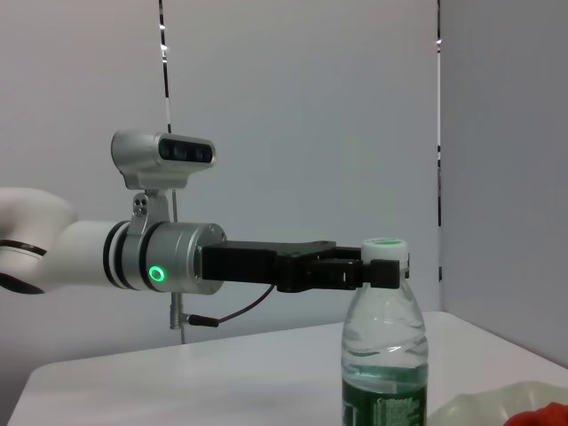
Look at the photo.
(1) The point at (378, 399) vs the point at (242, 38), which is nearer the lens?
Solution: The point at (378, 399).
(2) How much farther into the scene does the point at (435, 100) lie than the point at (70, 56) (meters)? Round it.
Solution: 0.12 metres.
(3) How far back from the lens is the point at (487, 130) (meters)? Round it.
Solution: 0.71 metres.
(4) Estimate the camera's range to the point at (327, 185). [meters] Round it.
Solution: 0.79 metres.
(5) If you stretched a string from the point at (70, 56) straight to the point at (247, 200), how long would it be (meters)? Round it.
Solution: 0.29 metres.
